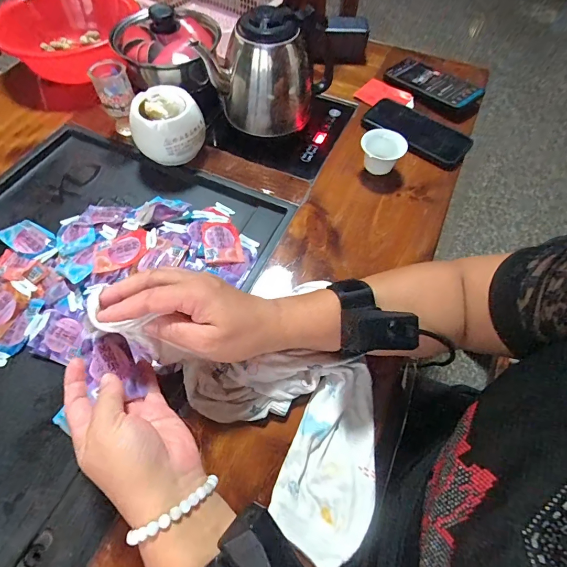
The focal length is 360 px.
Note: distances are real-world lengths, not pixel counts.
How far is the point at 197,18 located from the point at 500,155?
1.963 metres

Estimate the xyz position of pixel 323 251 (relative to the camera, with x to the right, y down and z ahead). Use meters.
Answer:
(0.051, -0.040, 0.455)

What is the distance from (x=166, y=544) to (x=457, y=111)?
27.83 inches

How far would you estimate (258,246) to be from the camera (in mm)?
468

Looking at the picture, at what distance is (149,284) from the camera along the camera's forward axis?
301 millimetres

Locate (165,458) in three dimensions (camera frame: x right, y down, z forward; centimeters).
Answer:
(-8.3, 12.3, 25.2)

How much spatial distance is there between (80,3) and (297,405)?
0.751 m

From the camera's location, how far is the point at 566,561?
0.190 meters

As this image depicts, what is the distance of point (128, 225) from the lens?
17.85 inches

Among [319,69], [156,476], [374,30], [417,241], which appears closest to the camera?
[156,476]

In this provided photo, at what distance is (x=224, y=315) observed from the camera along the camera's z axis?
28.9 cm

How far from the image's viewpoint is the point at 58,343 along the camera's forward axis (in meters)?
0.389

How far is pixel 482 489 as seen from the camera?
25.0cm

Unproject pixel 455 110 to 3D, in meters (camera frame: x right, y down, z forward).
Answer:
(0.294, -0.295, 0.615)

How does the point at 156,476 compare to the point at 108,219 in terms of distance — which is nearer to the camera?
the point at 156,476

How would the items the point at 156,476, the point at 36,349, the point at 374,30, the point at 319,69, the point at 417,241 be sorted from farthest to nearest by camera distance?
the point at 374,30 > the point at 319,69 > the point at 417,241 > the point at 36,349 > the point at 156,476

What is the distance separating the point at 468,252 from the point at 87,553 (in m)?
1.481

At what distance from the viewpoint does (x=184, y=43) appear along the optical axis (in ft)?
1.741

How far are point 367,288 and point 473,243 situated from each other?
1.324 metres

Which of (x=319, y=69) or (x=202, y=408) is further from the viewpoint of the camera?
(x=319, y=69)

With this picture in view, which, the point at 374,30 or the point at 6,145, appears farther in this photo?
the point at 374,30

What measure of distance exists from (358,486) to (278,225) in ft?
1.037

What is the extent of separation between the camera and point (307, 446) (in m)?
0.325
